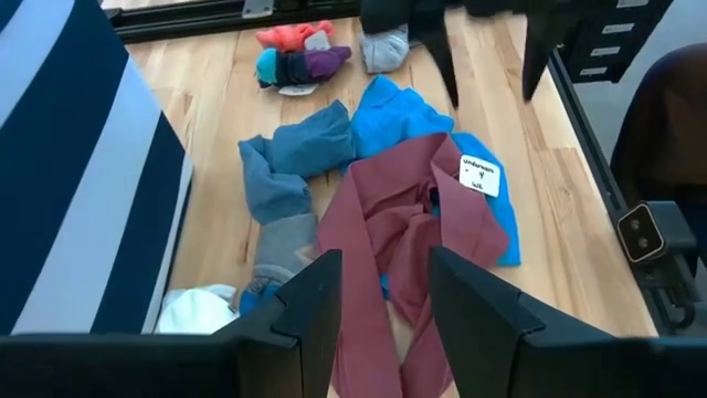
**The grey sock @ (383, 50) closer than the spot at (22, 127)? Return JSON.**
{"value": false}

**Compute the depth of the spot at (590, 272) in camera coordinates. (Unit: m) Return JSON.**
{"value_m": 0.339}

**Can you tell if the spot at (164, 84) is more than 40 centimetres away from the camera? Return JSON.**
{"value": true}

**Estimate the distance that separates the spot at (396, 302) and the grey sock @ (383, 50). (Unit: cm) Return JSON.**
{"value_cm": 34.8}

